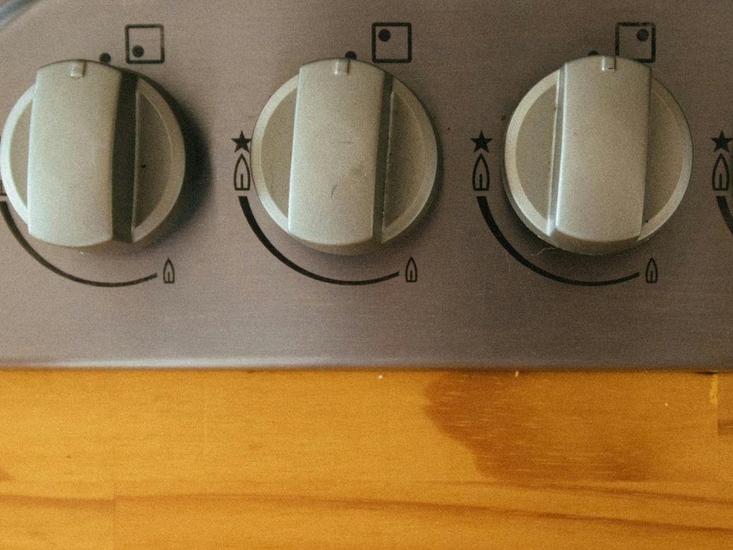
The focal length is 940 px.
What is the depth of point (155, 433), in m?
0.23
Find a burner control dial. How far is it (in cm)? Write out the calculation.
Pixel: (597, 156)
Edges: (564, 249), (632, 61)
Size in the image = √((632 - 564)² + (249 - 61)²) = 200 px
Actual size ≈ 4.2 cm
Depth = focal length · actual size / size in the image = 940 · 4.2 / 200 = 19.7 cm
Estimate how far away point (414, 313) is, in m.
0.22
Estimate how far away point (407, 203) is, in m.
0.21
